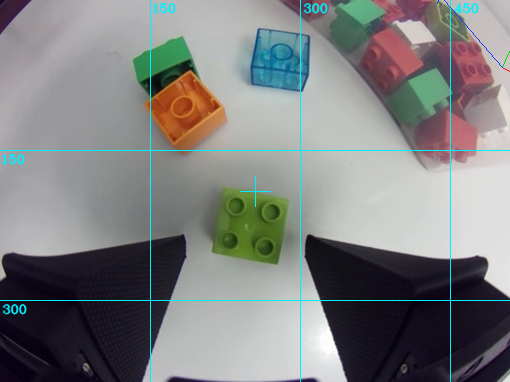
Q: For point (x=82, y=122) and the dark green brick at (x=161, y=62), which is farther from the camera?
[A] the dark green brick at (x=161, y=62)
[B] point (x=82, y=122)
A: B
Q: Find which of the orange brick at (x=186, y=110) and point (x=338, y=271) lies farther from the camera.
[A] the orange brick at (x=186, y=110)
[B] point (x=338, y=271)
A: A
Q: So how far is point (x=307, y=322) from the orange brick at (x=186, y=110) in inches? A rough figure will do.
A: 5 inches.
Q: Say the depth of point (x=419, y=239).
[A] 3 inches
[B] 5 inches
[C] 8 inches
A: B
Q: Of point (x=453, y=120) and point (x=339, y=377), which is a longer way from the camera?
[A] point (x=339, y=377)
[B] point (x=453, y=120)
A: A
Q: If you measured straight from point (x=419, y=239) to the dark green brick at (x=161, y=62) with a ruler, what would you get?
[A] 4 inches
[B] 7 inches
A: B
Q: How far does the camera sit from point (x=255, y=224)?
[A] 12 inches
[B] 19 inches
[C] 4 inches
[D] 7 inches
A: C
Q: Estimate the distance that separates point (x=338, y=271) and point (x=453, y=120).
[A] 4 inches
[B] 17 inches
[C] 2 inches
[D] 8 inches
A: A
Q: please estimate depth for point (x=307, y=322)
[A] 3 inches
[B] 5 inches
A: B
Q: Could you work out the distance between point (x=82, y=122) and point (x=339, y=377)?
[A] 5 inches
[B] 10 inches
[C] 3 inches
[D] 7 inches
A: B
